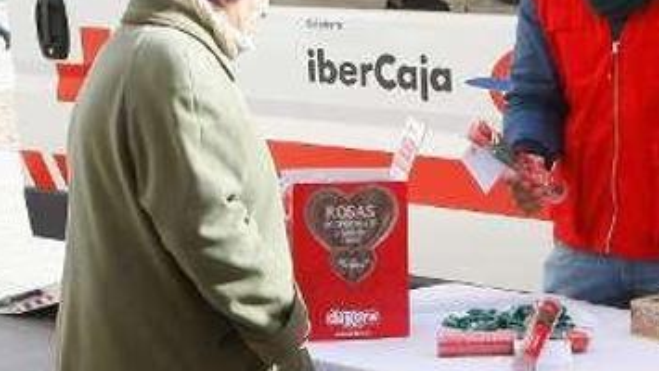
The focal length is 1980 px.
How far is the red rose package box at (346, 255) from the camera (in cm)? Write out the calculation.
Edges: (346, 169), (346, 340)
True span: about 31.1 cm
Span in pixels = 340 - 169 = 171 px
Depth = focal length * true span / span in pixels = 1980 * 31.1 / 171 = 360.1 cm
